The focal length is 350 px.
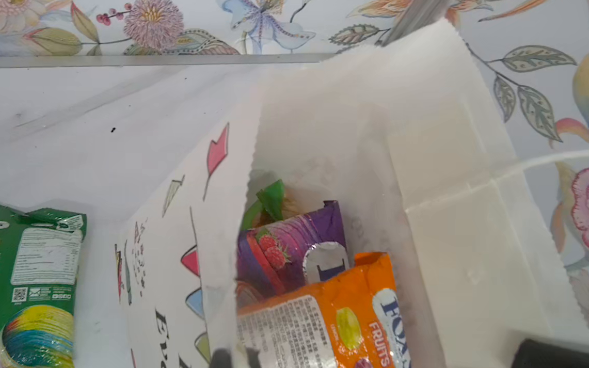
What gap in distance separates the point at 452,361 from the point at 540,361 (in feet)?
0.122

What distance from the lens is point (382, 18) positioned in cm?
68.6

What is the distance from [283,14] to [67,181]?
427 mm

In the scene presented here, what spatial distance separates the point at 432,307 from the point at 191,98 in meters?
0.425

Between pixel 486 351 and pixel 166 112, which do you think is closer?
pixel 486 351

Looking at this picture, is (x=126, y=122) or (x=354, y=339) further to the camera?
(x=126, y=122)

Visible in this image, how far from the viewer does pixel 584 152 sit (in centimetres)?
51.8

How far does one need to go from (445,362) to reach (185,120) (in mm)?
407

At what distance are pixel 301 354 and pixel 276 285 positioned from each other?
0.046 metres

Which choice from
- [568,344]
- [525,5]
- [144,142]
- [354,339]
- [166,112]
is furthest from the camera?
[525,5]

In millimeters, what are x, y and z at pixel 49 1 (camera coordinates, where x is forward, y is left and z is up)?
(411, 329, 230)

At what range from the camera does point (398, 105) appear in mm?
195

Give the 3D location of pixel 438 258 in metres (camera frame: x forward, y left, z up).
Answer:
(0.185, -0.067, -0.033)

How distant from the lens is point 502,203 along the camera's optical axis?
16.7cm

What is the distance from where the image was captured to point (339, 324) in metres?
0.185

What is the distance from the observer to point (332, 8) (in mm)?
624

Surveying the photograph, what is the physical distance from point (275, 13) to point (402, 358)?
54.1cm

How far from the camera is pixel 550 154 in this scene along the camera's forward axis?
0.551m

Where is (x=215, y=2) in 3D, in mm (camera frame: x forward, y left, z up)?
(523, 127, 266)

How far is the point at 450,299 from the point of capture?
181 mm

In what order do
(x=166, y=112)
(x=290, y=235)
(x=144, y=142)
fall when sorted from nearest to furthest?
(x=290, y=235)
(x=144, y=142)
(x=166, y=112)

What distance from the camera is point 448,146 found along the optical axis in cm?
17.9

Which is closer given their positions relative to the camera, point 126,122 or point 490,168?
point 490,168
